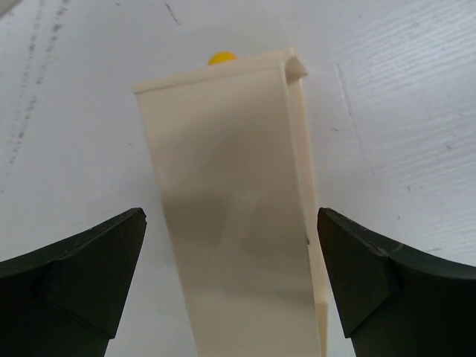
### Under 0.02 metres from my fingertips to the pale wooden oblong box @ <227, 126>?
No

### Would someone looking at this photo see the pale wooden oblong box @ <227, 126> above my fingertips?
Yes

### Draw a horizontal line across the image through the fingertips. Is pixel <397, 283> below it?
Yes

